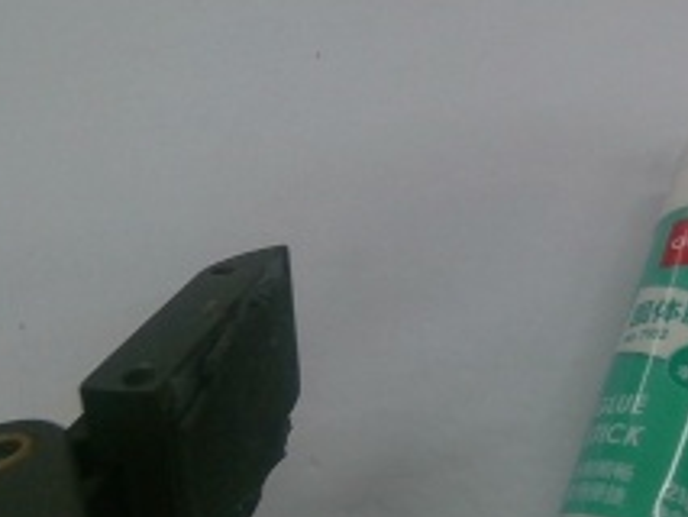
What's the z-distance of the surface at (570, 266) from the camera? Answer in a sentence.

The depth at the surface at (570, 266) is 13.4 centimeters.

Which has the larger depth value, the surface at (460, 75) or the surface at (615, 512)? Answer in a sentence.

Of the pair the surface at (460, 75) and the surface at (615, 512), the one farther out is the surface at (460, 75).

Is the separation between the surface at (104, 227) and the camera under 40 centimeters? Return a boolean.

True

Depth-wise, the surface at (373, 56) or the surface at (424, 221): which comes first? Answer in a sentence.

Of the surface at (373, 56) and the surface at (424, 221), the camera is closer to the surface at (424, 221).

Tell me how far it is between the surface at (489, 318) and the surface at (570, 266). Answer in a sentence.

distance from the surface at (489, 318) to the surface at (570, 266) is roughly 2.0 centimeters

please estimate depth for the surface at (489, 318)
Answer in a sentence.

Measured from the camera, the surface at (489, 318) is 13.1 centimeters away.

